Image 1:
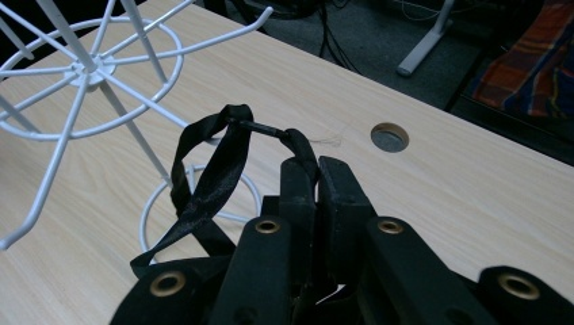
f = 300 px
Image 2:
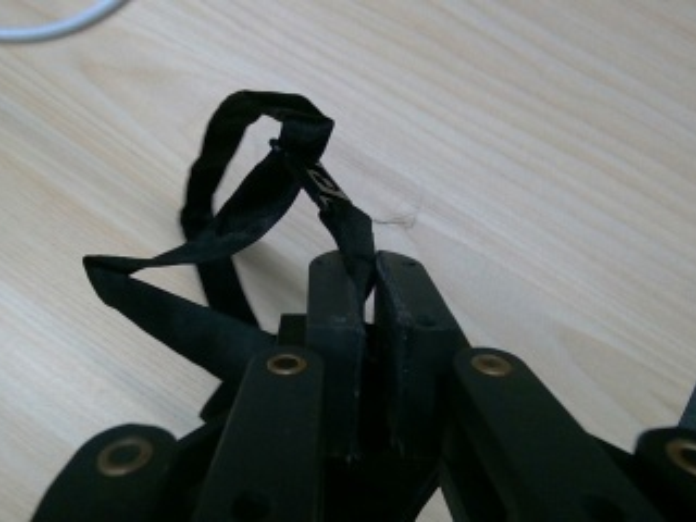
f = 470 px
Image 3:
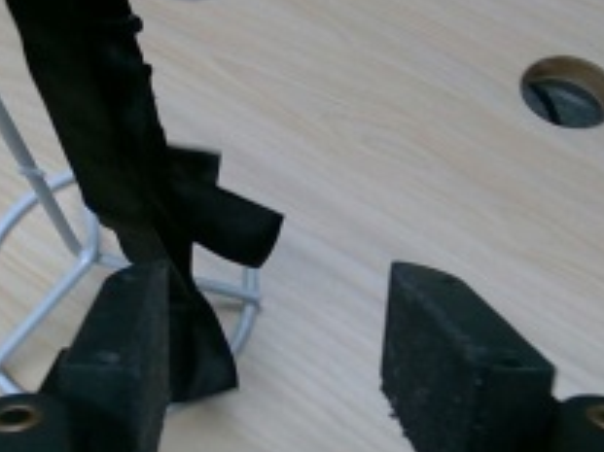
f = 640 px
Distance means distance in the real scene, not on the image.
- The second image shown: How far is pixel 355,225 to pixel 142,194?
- 11.7 centimeters.
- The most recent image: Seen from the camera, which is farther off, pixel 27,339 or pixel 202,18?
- Pixel 202,18.
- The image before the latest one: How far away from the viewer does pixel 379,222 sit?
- 20.2 centimeters.
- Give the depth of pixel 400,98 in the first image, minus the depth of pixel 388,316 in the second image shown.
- 34.2 centimeters.
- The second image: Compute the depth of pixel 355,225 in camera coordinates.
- 12.3 centimeters.
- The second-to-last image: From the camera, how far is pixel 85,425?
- 17.6 centimeters.
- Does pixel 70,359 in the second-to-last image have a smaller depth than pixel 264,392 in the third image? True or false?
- True.
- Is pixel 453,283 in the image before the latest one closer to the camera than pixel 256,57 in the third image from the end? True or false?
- True.
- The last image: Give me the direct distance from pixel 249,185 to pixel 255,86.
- 6.5 centimeters.
